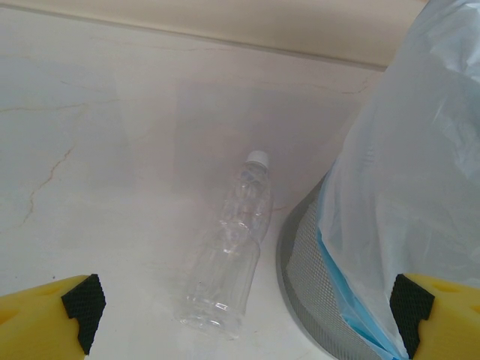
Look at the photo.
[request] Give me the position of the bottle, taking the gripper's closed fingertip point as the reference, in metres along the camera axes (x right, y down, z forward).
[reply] (-0.024, 0.069, 0.160)
